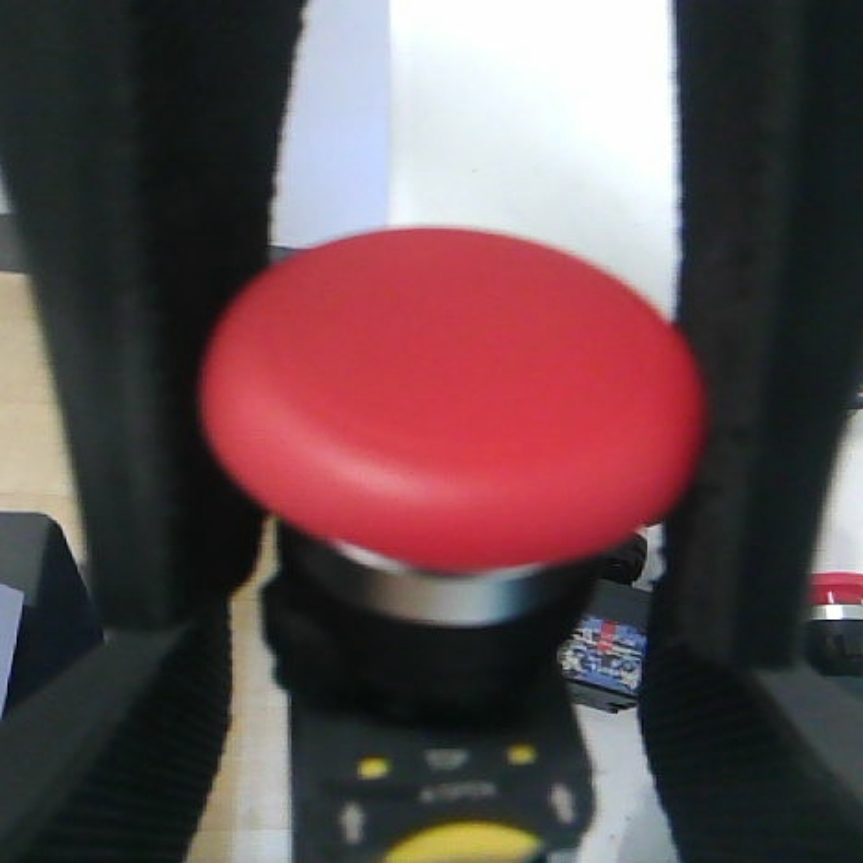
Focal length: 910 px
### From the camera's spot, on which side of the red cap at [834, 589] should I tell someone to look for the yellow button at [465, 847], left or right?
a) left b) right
a

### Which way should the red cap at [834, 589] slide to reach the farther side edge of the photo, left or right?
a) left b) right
a

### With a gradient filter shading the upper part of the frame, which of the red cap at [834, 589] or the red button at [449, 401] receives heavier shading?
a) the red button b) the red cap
a

